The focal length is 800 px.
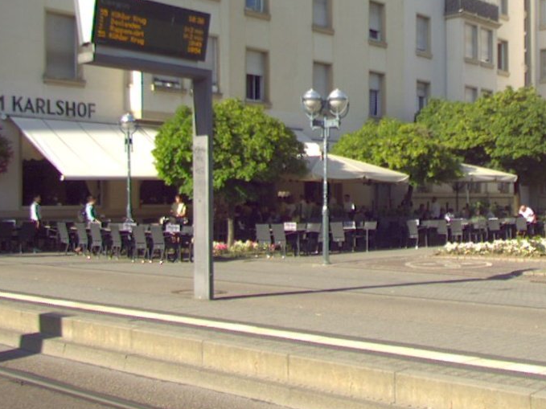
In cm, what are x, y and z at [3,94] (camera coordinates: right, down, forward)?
(-797, -319, 2442)

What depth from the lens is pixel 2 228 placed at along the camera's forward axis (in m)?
22.1

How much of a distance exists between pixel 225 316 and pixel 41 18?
19188mm

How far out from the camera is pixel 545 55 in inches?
1927

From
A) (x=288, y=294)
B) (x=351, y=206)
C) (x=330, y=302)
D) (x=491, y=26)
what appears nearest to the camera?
(x=330, y=302)

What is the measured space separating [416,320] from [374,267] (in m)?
9.46

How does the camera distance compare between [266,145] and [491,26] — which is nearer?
[266,145]

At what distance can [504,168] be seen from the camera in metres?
34.5

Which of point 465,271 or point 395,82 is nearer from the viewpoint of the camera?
point 465,271

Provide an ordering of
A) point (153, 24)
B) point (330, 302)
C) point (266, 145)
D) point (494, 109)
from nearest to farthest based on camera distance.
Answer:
1. point (153, 24)
2. point (330, 302)
3. point (266, 145)
4. point (494, 109)

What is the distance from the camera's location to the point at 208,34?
9941mm

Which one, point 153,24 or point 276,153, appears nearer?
point 153,24

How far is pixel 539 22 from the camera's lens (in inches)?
1931

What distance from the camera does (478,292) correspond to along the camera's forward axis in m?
11.9

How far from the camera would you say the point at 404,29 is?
39.1 metres

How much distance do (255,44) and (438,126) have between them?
9645 millimetres

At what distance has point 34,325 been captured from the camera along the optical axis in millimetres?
8646

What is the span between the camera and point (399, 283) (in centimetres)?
1357

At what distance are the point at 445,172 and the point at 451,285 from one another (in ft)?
51.4

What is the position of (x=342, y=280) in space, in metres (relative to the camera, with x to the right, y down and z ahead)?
(1.23, 1.30, 14.16)

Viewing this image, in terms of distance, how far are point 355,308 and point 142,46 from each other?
386cm

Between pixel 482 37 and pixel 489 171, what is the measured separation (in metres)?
11.7

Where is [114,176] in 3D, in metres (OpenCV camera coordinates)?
(-4.51, -0.79, 23.39)
